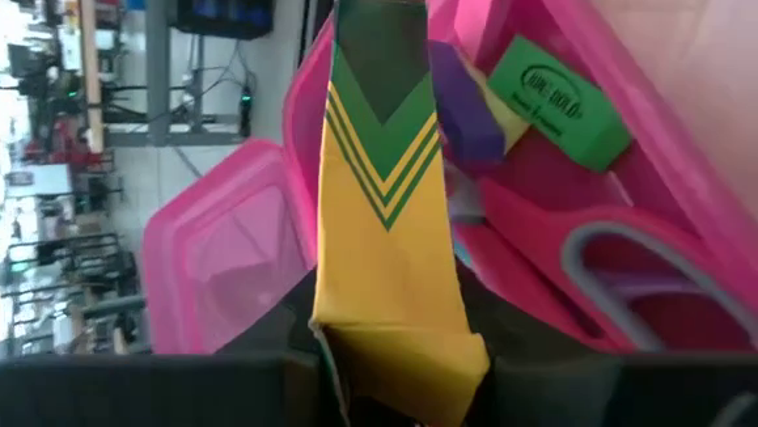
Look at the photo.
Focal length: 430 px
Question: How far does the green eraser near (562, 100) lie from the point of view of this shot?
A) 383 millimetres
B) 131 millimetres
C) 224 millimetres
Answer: B

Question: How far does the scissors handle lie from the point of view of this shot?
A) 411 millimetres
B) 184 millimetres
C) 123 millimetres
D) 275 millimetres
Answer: C

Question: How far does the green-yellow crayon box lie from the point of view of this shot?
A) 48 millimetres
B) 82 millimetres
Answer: B

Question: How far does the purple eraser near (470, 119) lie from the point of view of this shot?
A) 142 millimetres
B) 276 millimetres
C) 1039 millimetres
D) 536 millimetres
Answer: A

